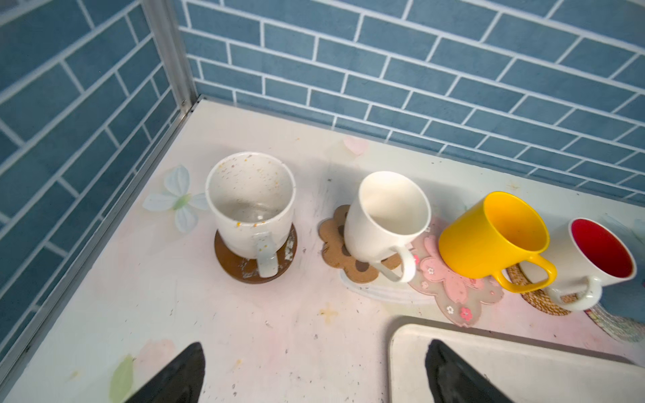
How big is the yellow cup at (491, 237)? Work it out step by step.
Actual size ≈ 12.5 cm
Opposite edges: (469, 209), (532, 290)
Apparent size = √((532 − 469)² + (290 − 209)²) = 103 px
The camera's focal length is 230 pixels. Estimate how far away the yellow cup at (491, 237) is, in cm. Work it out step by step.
Distance = focal length × actual size / apparent size = 230 × 12.5 / 103 = 27.9 cm
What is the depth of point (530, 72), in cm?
36.1
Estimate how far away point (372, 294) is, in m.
0.303
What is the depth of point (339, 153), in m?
0.427
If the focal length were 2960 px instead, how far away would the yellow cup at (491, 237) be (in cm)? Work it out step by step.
Distance = focal length × actual size / apparent size = 2960 × 12.5 / 103 = 359.2 cm
